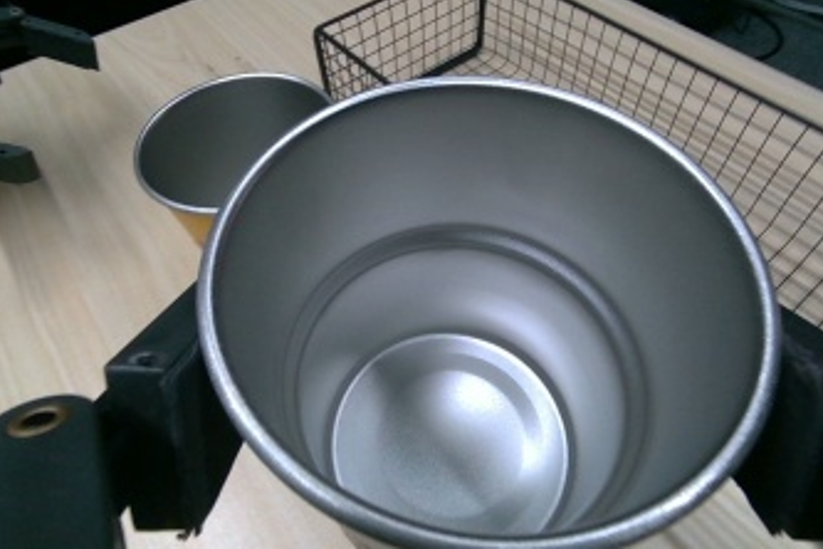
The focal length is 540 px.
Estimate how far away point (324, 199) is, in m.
0.09
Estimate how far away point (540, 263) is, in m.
0.11
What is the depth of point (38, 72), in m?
0.45
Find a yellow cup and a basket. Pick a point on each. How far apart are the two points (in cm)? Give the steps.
Yellow cup: at (206, 134), depth ~ 25.4 cm
Basket: at (611, 68), depth ~ 41.4 cm
Offset across the image ~ 26.7 cm
Depth offset = 41.4 - 25.4 = 16.0 cm
Distance = sqrt(offset across the image**2 + depth offset**2) = sqrt(26.7**2 + 16.0**2) = 31.1 cm
